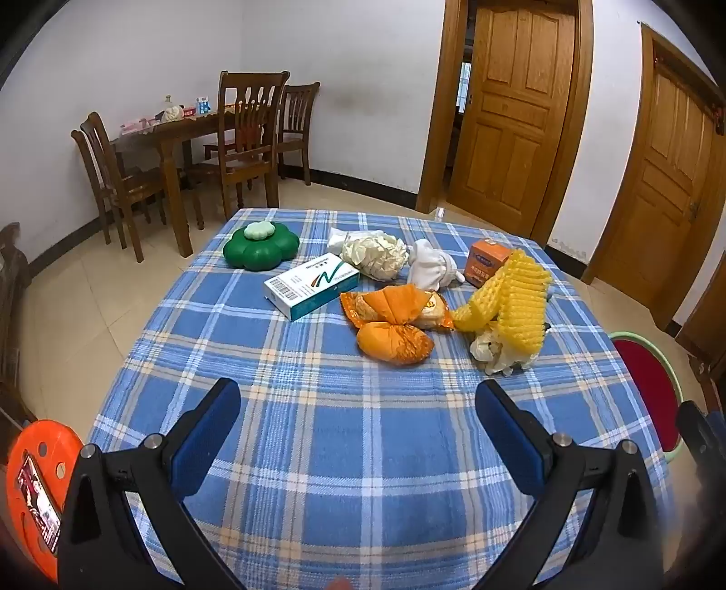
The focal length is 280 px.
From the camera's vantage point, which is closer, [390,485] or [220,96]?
[390,485]

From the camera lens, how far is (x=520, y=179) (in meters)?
1.66

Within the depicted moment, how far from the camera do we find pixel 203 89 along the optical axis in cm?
167.2

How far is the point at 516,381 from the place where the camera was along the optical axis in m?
0.22

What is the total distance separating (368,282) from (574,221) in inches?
71.31

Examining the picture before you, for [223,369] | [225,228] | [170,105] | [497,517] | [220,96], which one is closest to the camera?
[497,517]

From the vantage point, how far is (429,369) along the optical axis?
227 mm

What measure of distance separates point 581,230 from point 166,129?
239.8cm

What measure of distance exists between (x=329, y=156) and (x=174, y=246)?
55.48 inches

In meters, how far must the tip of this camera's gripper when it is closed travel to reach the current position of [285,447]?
0.09

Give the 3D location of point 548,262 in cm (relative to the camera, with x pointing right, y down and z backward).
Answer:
(33.1, -6.7, -40.9)

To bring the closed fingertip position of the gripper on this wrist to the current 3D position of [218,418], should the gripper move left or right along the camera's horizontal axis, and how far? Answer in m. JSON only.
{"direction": "left", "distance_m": 0.050}

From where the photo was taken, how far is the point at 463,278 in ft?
1.05

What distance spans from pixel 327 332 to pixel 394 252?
0.350 ft

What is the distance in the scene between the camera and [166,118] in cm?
97.2

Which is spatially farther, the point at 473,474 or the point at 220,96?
the point at 220,96

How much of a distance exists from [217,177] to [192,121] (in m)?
0.34

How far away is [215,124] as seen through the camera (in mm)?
1039

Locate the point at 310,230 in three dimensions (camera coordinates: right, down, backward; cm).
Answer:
(-7.5, -10.4, -40.5)

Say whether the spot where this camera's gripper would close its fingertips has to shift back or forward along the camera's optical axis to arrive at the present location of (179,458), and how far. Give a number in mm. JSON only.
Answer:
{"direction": "back", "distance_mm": 75}

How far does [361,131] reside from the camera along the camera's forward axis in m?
1.84

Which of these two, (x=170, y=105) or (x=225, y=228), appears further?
(x=170, y=105)

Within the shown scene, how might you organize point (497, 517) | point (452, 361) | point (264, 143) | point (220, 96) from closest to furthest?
point (497, 517), point (452, 361), point (220, 96), point (264, 143)

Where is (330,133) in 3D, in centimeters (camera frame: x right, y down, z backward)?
(-23.9, -134.7, -196.4)

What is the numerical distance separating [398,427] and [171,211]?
1451mm

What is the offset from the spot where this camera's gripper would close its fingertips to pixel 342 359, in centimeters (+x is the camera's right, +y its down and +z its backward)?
(-1.5, 1.5, -9.9)

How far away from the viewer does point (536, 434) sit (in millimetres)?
66
